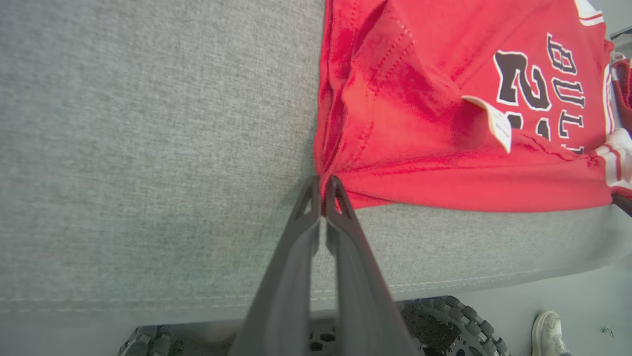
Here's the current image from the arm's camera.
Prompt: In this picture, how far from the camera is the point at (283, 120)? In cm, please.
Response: 10.9 cm

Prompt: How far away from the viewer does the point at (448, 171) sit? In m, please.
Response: 0.144 m

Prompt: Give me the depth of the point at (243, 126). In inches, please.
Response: 4.0 in

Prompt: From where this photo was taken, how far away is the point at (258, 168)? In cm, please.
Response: 10.5 cm

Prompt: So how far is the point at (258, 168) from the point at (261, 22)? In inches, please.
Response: 2.5 in

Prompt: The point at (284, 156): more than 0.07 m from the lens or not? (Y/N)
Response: Y

